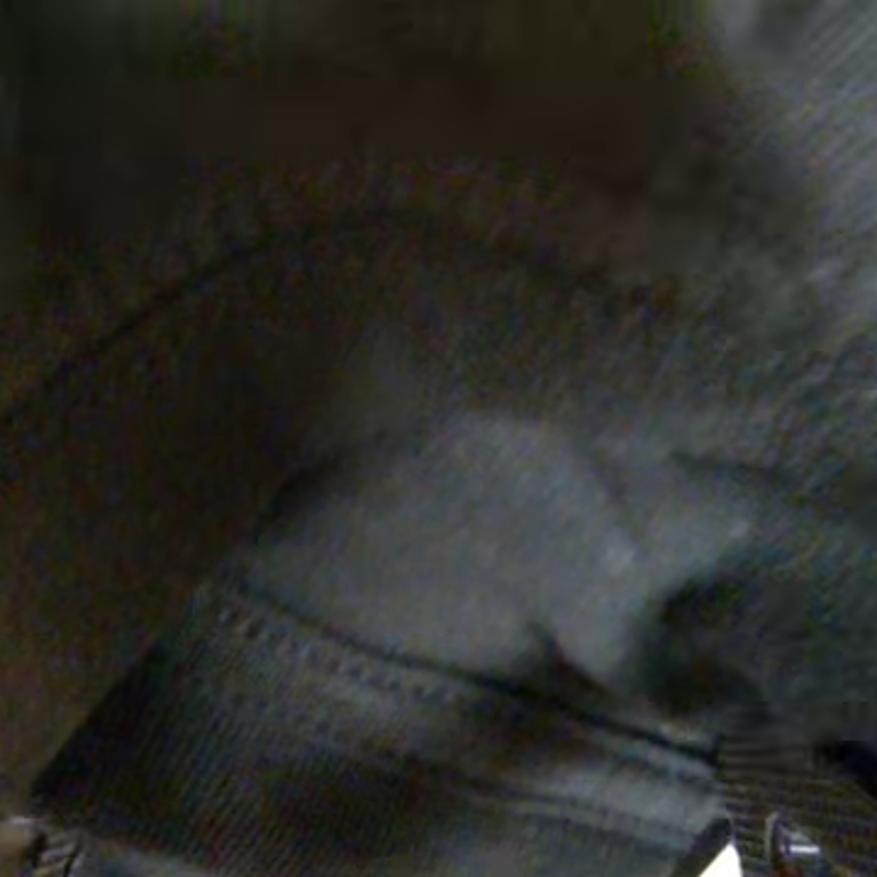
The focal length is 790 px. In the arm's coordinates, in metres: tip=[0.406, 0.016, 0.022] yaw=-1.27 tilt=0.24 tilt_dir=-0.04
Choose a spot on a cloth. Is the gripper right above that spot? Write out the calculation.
Cloth: pixel (410, 356)
Spot straight below the gripper: (409, 720)
Gap right in the picture ~ 0.000 m
Gap up in the picture ~ 0.044 m
Picture right, in the arm's axes = (cos(yaw), sin(yaw)) = (cos(-1.27), sin(-1.27)) = (0.296, -0.955)
Picture up, in the arm's axes = (-sin(yaw), cos(yaw)) = (0.955, 0.296)
Move = gap right * picture right + gap up * picture up = 0.000 * (0.296, -0.955) + 0.044 * (0.955, 0.296) = (0.042, 0.013) m
New position = tip + move = (0.406, 0.016) + (0.042, 0.013) = (0.448, 0.029) m
Length of the move = sqrt(0.042**2 + 0.013**2) = 0.044 m
Lined up (within 0.02 m)? 0.044 >= 0.02, so no
